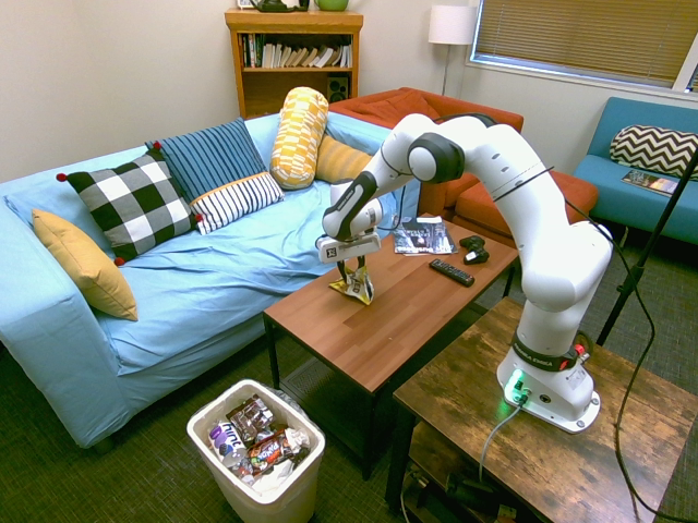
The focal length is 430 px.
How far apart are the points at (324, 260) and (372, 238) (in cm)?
16.6
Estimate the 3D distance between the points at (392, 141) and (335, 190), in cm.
29.8
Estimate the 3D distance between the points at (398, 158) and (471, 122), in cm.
17.9
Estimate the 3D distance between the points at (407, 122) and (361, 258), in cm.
54.4
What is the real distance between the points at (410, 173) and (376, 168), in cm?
8.1
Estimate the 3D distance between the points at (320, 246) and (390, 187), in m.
0.371
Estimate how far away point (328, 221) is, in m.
1.157
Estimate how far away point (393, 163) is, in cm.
99.1
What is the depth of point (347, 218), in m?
1.111
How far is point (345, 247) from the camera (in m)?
1.344
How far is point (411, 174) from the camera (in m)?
1.008
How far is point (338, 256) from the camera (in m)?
1.348
